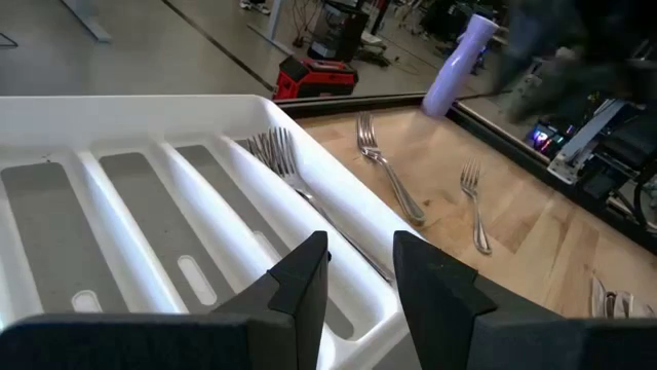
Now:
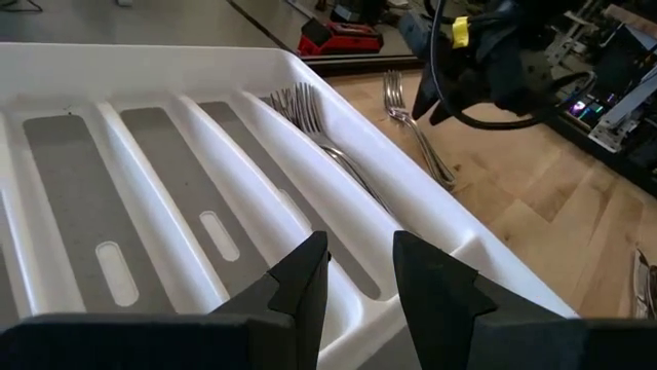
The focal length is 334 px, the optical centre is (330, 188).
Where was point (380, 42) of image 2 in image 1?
[355, 78]
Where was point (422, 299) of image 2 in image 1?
on the gripper
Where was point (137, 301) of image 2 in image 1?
hidden
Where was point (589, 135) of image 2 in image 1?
[548, 168]
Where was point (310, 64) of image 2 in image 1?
[286, 107]
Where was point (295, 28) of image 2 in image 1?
[273, 64]
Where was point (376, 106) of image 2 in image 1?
[349, 145]
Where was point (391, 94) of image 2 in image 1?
[363, 134]
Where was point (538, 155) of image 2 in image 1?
[502, 188]
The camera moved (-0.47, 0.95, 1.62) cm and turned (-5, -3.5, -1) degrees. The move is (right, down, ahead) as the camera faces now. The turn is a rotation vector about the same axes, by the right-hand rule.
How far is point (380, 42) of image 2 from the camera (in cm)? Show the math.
In image 1: (355, 78)
Lens distortion: small
With the camera's turn undone = (355, 78) rotated by (5, 3.5, 1) degrees = (379, 44)
Disparity in y = 44 - 42 = 2 px, too small to triangulate
Depth by eye ≈ 209.7 cm
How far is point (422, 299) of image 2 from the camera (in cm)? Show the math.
In image 1: it moves with the camera, so can't triangulate
Depth by eye ≈ 8.0 cm
